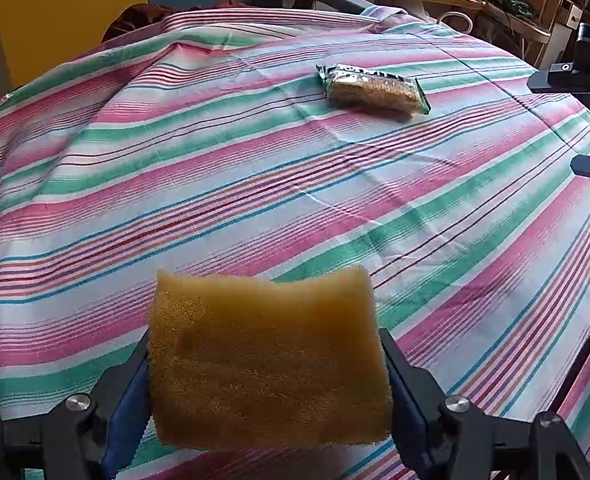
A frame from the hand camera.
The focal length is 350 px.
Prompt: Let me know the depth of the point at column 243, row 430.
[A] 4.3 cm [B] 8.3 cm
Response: B

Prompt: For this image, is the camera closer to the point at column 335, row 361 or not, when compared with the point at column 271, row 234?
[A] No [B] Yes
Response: B

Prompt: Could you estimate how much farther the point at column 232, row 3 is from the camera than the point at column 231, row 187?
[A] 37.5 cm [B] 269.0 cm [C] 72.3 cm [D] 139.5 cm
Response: A

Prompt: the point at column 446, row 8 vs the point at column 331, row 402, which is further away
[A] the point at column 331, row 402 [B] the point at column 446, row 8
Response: B

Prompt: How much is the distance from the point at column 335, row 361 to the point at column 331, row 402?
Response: 1.2 cm

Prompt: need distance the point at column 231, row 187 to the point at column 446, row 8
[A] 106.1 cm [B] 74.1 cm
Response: A

